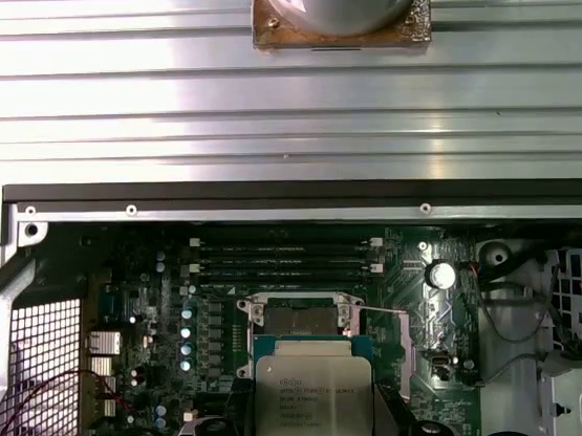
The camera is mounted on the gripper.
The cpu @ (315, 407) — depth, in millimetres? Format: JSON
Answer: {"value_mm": 144}
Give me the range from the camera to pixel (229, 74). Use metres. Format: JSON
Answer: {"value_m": 0.377}
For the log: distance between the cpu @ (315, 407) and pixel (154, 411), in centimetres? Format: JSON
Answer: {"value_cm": 23.0}
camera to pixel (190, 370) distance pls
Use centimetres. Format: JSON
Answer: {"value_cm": 32.9}
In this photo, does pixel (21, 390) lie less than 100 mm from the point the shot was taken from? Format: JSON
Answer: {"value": false}
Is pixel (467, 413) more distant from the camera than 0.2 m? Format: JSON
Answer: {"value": true}
